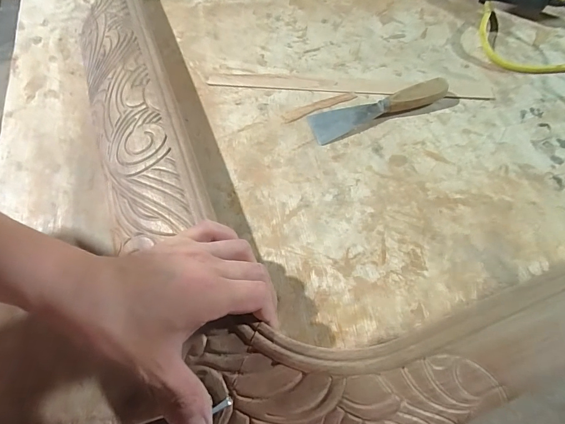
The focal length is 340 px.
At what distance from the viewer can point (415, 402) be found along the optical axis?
0.23 meters

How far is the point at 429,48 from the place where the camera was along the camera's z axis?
47.0cm

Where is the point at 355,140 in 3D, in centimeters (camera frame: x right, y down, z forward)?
(8.4, -8.2, 39.1)

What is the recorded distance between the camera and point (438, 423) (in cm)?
23.4

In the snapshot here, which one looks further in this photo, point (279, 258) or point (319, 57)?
point (319, 57)

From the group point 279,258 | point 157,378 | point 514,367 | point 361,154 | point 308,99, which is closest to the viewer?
point 157,378

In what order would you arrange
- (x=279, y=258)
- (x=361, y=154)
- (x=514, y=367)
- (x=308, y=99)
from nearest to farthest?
(x=514, y=367), (x=279, y=258), (x=361, y=154), (x=308, y=99)

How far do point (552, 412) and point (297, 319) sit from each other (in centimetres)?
120.0

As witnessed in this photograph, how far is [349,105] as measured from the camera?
0.42 meters

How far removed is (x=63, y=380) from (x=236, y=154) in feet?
0.86

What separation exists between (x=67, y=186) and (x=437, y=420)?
40.7 cm

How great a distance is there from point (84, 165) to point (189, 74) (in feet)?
0.60

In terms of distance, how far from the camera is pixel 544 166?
1.205ft

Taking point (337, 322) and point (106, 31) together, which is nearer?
point (337, 322)

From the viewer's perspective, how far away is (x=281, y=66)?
45.9 cm

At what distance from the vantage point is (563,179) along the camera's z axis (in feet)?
1.17

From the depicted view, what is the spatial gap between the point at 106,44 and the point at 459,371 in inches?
20.44

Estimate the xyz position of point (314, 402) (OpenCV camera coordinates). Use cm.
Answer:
(2.1, 12.8, 23.0)

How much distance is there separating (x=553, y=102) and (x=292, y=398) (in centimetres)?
45.3

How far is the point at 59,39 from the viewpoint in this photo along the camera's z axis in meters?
0.51

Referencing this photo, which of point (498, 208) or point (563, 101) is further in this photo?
point (563, 101)

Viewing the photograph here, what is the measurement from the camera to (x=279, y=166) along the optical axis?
0.38 meters

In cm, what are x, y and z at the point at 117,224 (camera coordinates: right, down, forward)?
(-15.7, 1.2, 32.4)
